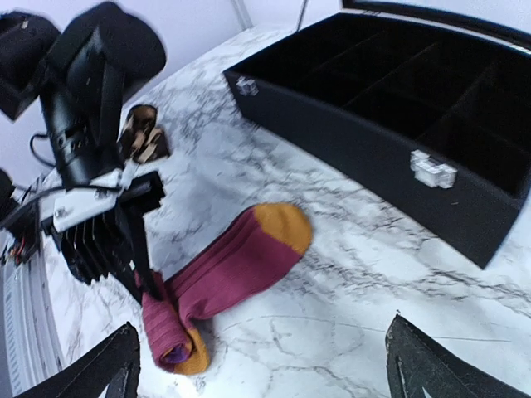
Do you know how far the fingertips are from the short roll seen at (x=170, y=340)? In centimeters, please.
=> 11.8
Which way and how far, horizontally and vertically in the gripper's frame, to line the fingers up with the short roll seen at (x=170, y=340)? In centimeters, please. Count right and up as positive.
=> (-6.4, -8.2)
